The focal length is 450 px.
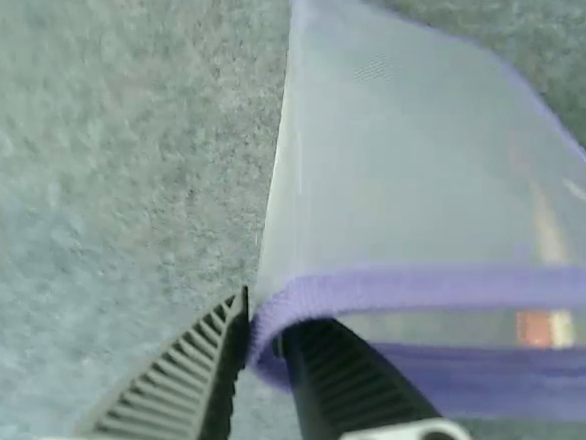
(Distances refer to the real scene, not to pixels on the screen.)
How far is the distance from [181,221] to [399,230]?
131mm

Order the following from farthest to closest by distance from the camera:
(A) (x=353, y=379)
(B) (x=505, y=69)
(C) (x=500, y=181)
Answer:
(B) (x=505, y=69), (C) (x=500, y=181), (A) (x=353, y=379)

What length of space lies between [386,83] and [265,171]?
0.278 feet

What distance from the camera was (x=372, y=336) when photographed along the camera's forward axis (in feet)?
0.83

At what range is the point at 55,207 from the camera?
281 mm

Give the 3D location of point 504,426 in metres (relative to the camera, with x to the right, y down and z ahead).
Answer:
(0.123, 0.121, 0.265)

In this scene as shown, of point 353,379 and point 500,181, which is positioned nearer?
point 353,379

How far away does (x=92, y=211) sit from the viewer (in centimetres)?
28.0

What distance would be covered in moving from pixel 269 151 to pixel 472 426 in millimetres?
198

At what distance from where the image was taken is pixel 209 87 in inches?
10.85

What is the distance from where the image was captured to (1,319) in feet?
0.93

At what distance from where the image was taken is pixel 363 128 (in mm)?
244

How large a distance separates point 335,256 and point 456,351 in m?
0.09

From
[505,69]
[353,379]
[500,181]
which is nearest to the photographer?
[353,379]

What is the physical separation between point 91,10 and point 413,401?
0.952 feet

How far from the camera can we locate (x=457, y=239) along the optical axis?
242 millimetres

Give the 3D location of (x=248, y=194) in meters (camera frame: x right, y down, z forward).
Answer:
(-0.027, -0.016, 0.275)

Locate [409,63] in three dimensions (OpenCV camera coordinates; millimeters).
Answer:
(63, -84, 247)

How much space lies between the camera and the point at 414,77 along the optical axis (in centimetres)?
24.6

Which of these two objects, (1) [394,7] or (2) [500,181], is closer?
(2) [500,181]

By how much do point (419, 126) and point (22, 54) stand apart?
244mm

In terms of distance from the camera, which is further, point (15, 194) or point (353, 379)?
point (15, 194)

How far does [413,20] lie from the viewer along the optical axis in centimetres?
26.8
